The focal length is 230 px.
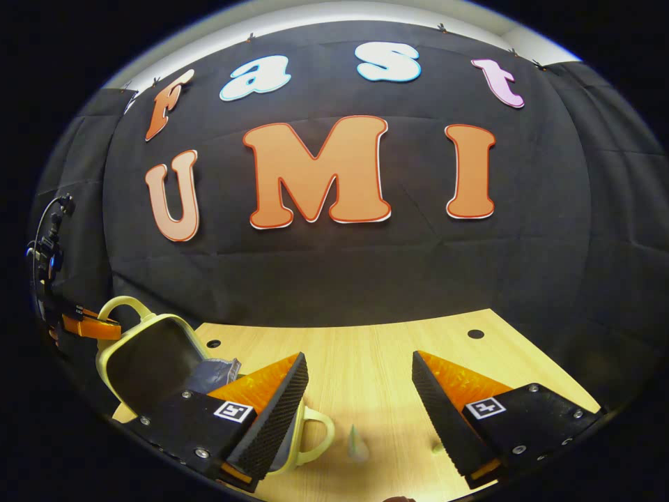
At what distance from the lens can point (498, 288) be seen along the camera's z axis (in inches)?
24.07

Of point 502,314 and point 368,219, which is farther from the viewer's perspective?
point 502,314

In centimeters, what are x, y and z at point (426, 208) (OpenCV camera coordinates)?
(23.0, -12.6, 52.8)

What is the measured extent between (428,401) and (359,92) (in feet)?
2.118

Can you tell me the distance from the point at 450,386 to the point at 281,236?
1.786ft

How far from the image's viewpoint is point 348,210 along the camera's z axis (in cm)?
54.0

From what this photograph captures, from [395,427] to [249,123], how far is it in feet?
2.741

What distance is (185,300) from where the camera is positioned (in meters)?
0.685

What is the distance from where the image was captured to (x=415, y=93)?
0.413m

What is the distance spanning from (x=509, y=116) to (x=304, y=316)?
972mm

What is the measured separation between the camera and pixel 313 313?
2.213 feet

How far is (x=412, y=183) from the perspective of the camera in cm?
50.6

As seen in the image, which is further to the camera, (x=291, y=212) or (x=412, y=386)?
(x=291, y=212)

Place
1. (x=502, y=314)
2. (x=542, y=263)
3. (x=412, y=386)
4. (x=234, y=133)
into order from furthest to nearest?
(x=502, y=314)
(x=542, y=263)
(x=234, y=133)
(x=412, y=386)

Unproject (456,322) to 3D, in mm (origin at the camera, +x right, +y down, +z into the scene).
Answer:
(396, 266, 627)

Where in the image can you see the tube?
(357,442)

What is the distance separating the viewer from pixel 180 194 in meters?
0.545

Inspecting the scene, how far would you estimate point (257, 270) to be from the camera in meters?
0.623
